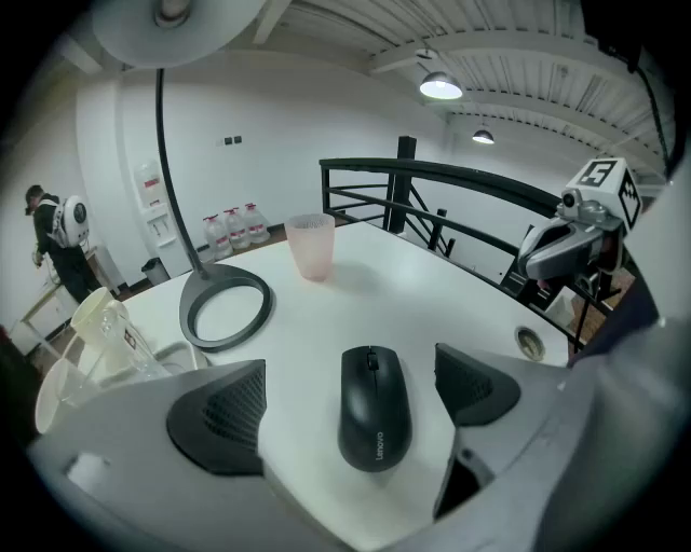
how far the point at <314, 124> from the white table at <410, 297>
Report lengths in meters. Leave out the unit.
2.83
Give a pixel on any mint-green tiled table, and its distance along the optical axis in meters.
Mint-green tiled table not found
